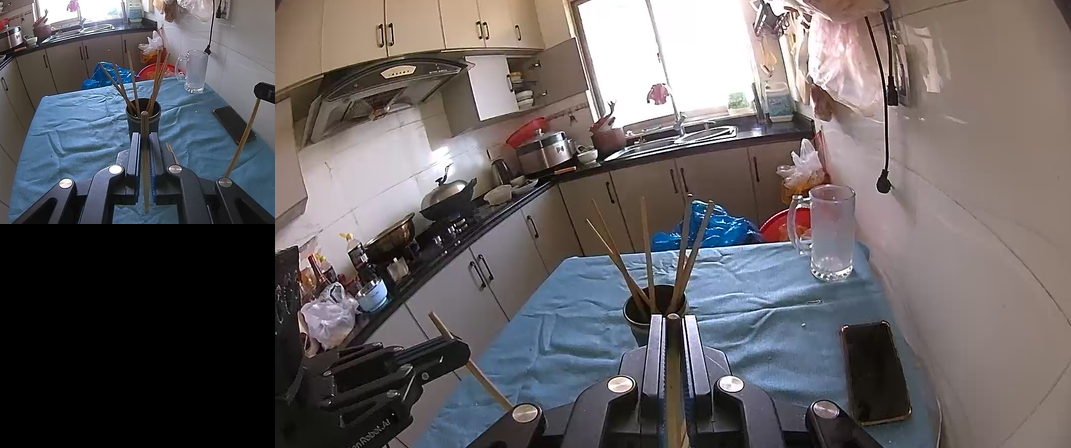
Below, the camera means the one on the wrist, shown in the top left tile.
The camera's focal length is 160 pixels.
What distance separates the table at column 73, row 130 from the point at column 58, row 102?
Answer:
approx. 0.196 metres
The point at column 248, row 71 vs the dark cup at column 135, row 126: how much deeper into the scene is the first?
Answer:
approx. 0.159 metres
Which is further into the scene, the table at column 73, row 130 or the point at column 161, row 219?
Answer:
the table at column 73, row 130
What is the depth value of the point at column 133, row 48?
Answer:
approx. 1.460 metres
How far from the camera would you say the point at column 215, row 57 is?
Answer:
approx. 0.711 metres
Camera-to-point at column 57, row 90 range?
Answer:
approx. 1.519 metres
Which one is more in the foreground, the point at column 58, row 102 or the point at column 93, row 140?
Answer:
the point at column 93, row 140
